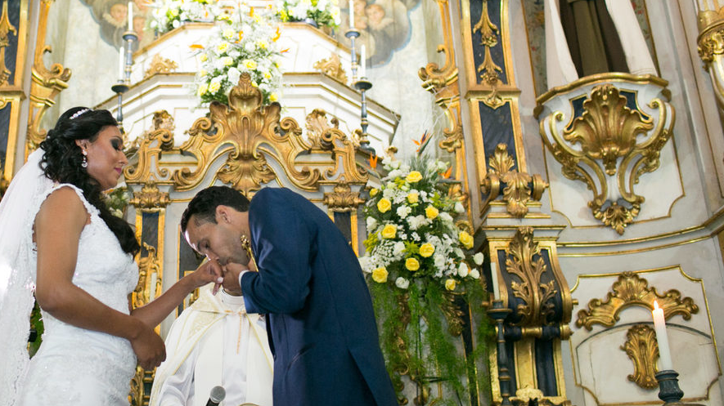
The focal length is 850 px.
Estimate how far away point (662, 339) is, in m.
4.09
